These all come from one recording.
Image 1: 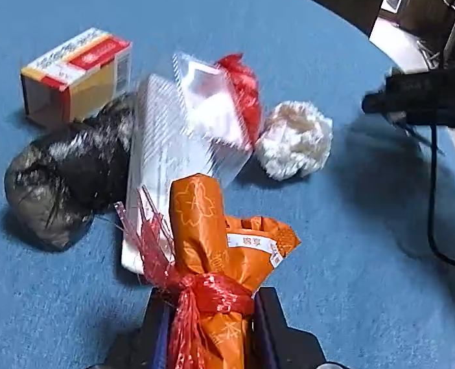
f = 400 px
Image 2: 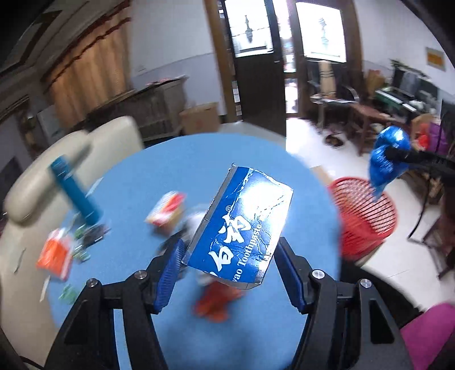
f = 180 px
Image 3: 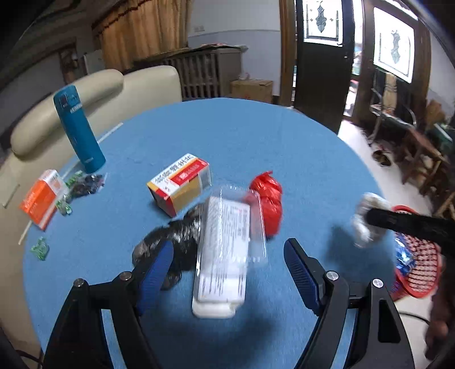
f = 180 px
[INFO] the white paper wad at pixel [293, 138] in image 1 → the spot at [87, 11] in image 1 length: 32.6 centimeters
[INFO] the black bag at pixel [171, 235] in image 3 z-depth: 16.5 centimeters
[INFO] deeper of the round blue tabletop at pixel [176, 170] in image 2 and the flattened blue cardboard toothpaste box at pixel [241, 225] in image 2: the round blue tabletop
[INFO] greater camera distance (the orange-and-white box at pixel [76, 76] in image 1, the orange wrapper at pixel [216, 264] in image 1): the orange-and-white box
